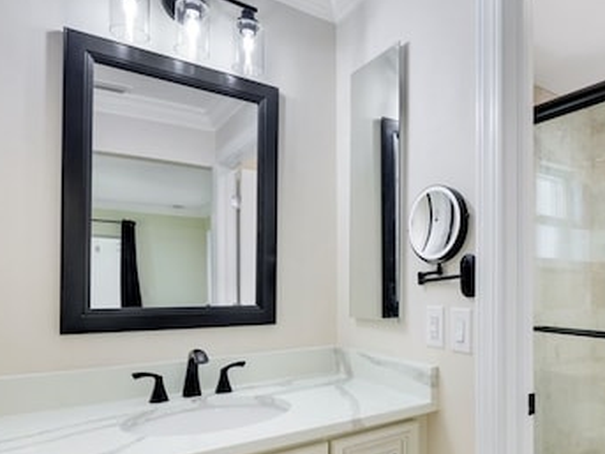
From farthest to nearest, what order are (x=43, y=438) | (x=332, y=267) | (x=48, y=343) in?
1. (x=332, y=267)
2. (x=48, y=343)
3. (x=43, y=438)

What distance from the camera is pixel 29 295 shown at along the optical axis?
148 centimetres

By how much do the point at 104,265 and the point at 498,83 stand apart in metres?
1.25

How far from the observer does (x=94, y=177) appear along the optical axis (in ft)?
5.19

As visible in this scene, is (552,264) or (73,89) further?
(552,264)

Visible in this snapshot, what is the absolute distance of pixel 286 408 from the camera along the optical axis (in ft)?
4.59

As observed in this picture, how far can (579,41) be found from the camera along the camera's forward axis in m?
2.06

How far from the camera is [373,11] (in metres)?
1.79

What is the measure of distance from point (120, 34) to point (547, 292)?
2.17m

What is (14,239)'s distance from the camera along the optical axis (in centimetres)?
148

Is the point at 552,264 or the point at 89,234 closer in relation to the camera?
the point at 89,234

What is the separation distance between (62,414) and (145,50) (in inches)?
43.5

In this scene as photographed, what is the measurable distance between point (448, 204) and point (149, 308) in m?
0.99

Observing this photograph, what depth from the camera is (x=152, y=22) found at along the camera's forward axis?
1.72 m

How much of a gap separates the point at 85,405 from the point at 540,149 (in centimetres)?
230

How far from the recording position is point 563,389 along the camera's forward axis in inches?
88.7

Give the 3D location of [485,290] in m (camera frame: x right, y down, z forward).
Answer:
(0.48, 0.17, 1.16)

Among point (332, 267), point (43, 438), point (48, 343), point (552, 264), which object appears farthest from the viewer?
point (552, 264)

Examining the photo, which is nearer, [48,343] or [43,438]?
[43,438]

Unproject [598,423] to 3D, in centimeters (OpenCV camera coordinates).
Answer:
(154, 102, 211)

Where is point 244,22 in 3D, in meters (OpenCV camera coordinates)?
(-0.17, -0.69, 1.78)

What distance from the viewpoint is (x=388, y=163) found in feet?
5.35

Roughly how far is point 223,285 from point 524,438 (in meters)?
1.09
